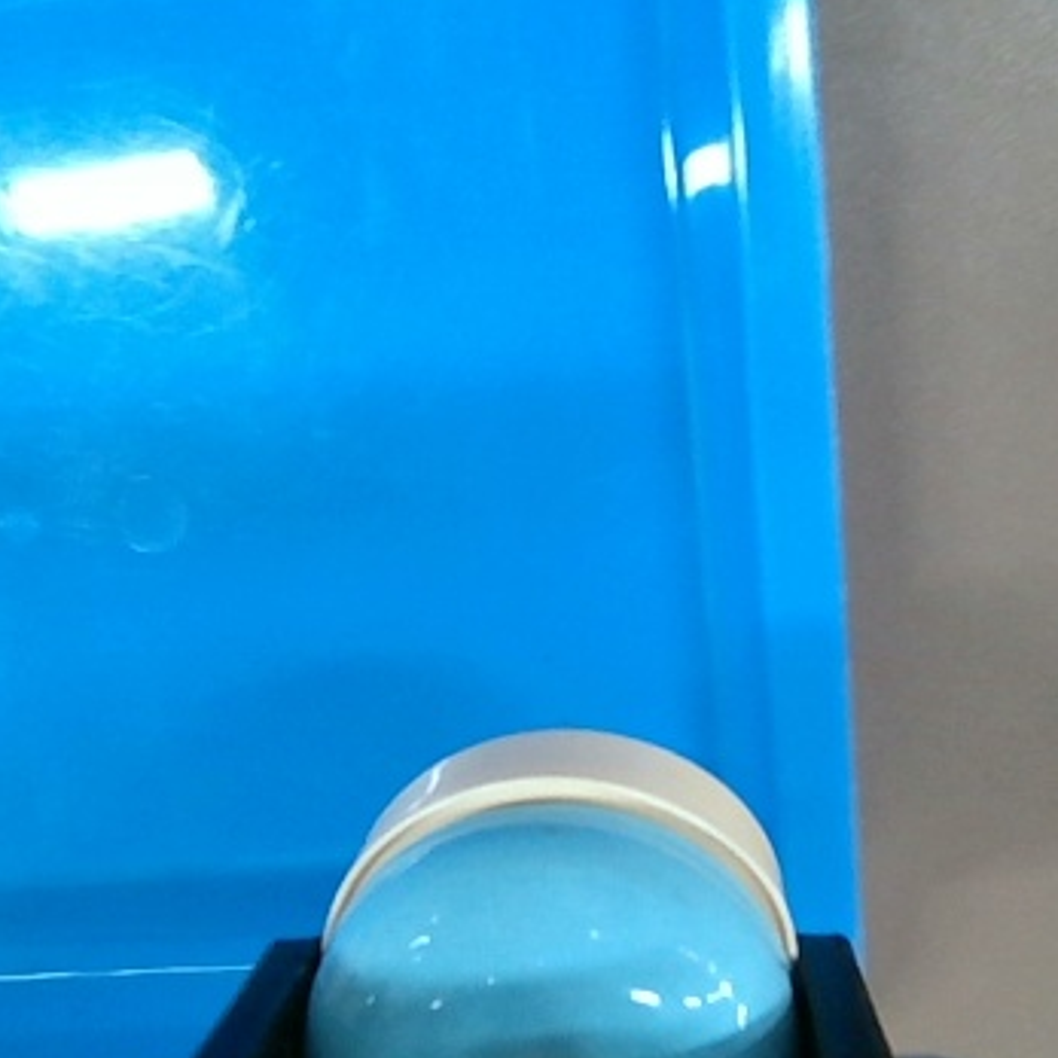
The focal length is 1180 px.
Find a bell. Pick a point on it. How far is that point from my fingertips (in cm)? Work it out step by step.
Where the fingertips would meet: pixel (557, 986), depth ≈ 16.4 cm
Bell: pixel (553, 1022), depth ≈ 11.8 cm
Forward = object depth - fingertip depth = 11.8 - 16.4 = -4.6 cm
Right of the fingertips ≈ 0.3 cm
Down from the fingertips ≈ -1.3 cm
Total distance = √(forward² + right² + down²) = √((-4.6)² + 0.3² + (-1.3)²) = 4.8 cm
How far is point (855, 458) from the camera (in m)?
0.23
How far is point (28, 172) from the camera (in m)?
0.23
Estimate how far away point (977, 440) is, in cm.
23.0
